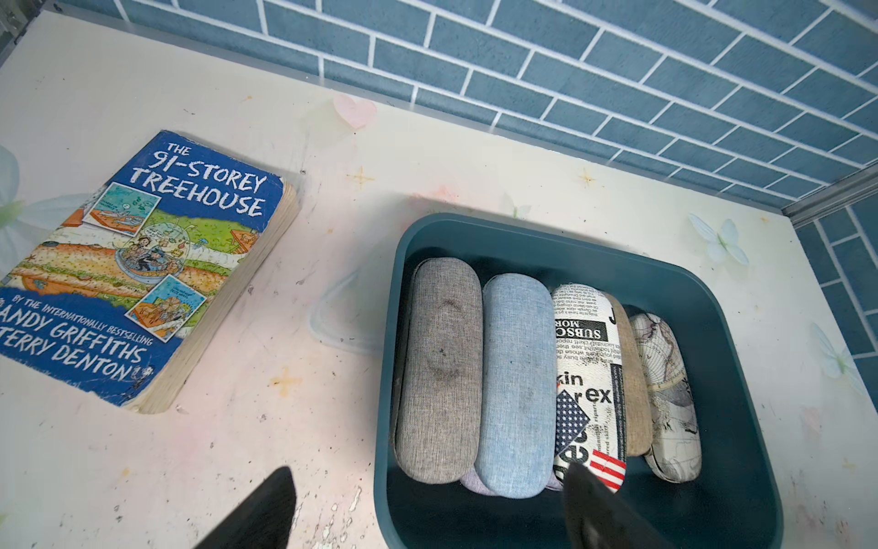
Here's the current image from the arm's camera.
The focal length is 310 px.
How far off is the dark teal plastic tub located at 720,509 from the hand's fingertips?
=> 13.8 in
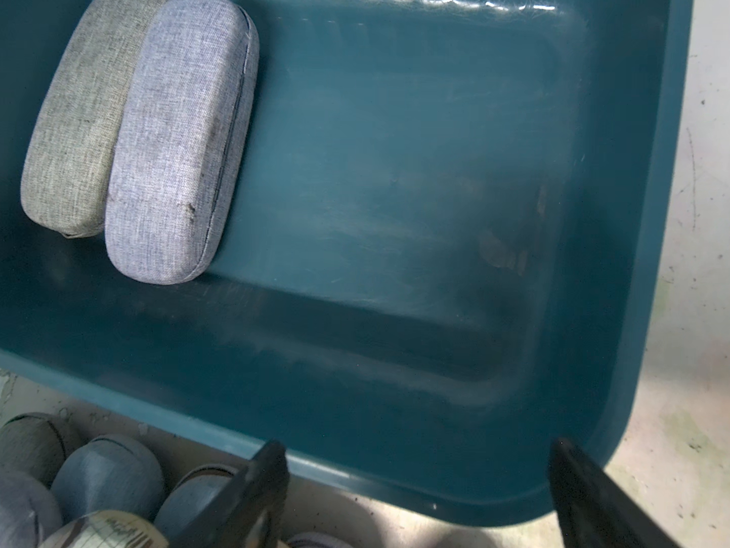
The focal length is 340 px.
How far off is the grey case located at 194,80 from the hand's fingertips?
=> 8.0 in
